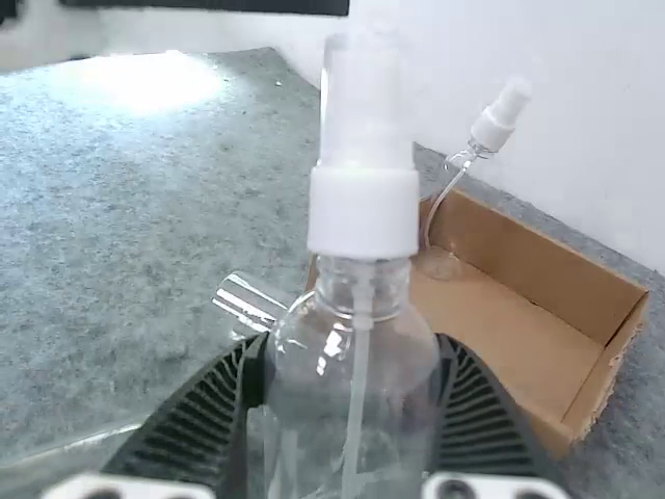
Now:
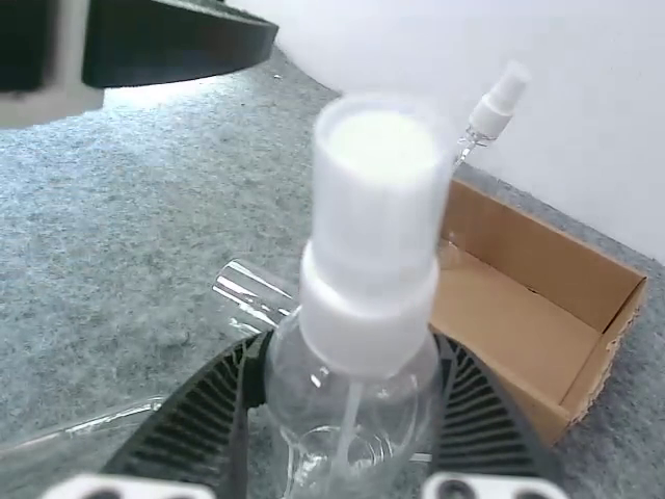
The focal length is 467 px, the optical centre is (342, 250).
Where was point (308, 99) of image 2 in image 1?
[309, 107]
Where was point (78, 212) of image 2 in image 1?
[77, 222]
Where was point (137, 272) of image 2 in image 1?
[136, 283]
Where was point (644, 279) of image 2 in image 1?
[647, 293]
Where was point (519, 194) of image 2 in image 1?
[520, 205]
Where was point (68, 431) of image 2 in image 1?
[65, 448]
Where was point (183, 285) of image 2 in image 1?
[182, 296]
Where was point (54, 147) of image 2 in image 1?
[54, 155]
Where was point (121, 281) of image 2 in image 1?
[120, 292]
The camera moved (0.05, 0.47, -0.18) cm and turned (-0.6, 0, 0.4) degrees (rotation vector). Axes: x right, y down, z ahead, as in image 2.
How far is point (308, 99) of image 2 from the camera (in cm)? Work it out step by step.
Same point in image 1: (309, 107)
Lens distortion: small
Corrected for the turn = (309, 107) rotated by (0.6, 0, -0.4) degrees = (308, 102)
Shift in y = 102 - 99 = 3 px, too small to triangulate
Depth ~ 58.0 cm
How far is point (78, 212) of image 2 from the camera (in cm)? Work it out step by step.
Same point in image 1: (77, 222)
Lens distortion: small
Corrected for the turn = (77, 222) rotated by (0.6, 0, -0.4) degrees = (77, 219)
Shift in y = 219 - 212 = 7 px, too small to triangulate
Depth ~ 33.0 cm
